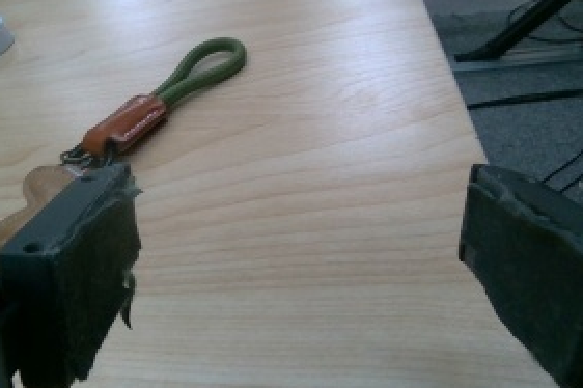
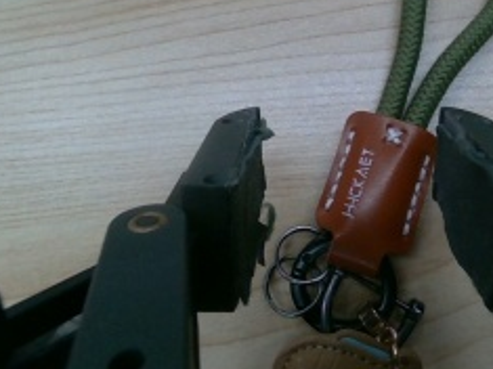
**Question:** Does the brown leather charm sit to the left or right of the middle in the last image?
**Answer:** right

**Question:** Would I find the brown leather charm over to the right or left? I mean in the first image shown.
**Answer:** left

